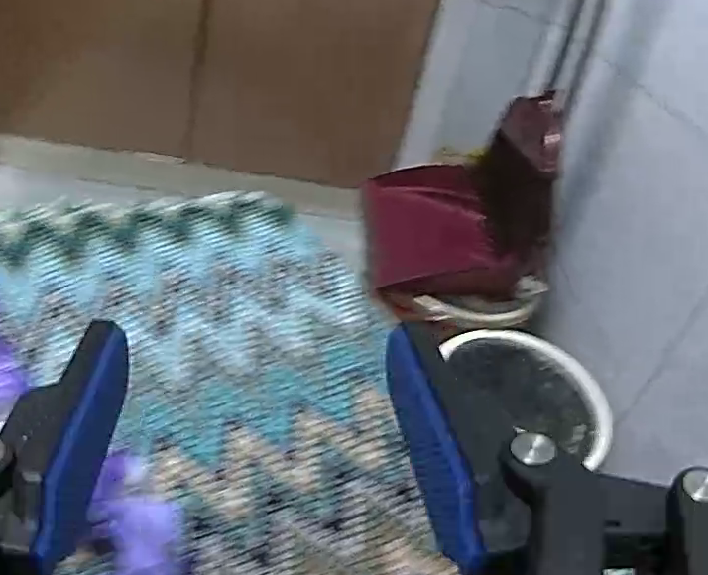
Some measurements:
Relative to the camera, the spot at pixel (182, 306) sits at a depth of three hundred ninety-nine millimetres.
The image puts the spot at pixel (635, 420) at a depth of seven hundred four millimetres.
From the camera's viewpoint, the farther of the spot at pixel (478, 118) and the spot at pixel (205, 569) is the spot at pixel (478, 118).
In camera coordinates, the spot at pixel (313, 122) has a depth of one thousand two hundred thirty-four millimetres.
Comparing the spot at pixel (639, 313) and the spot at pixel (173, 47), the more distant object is the spot at pixel (173, 47).
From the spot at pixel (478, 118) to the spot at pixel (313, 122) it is three hundred fifty-eight millimetres.
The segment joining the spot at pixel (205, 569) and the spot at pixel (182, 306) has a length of one hundred eighty-eight millimetres.
